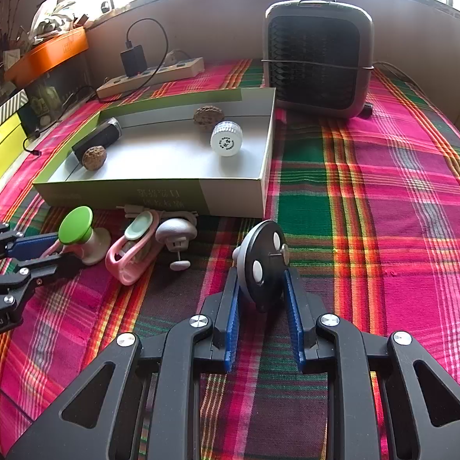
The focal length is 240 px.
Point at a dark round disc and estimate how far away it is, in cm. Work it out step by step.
Position in the image: (262, 261)
Endpoints: (250, 300), (273, 220)
Apparent span = √((273 − 250)² + (300 − 220)²) = 83 px
Real span ≈ 4.1 cm
Depth = focal length × real span ÷ apparent span = 240 × 4.1 ÷ 83 = 11.9 cm
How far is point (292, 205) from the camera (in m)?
0.168
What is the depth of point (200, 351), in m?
0.068
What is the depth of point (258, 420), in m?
0.083
